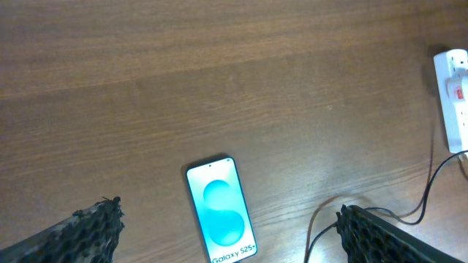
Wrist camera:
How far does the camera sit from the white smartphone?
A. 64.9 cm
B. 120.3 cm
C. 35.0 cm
C

